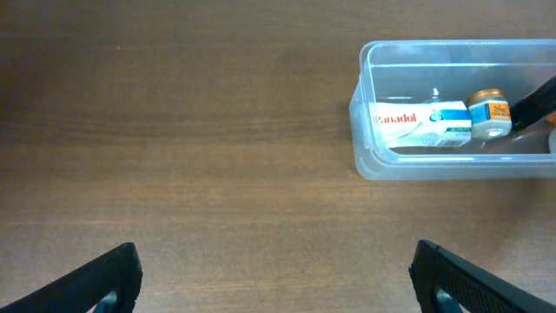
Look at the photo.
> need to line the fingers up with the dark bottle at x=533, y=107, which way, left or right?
right
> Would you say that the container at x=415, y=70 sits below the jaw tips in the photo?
no
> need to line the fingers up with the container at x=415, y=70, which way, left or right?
right
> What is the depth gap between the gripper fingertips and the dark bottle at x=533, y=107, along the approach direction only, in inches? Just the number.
9.5
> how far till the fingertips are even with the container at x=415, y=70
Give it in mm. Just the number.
267
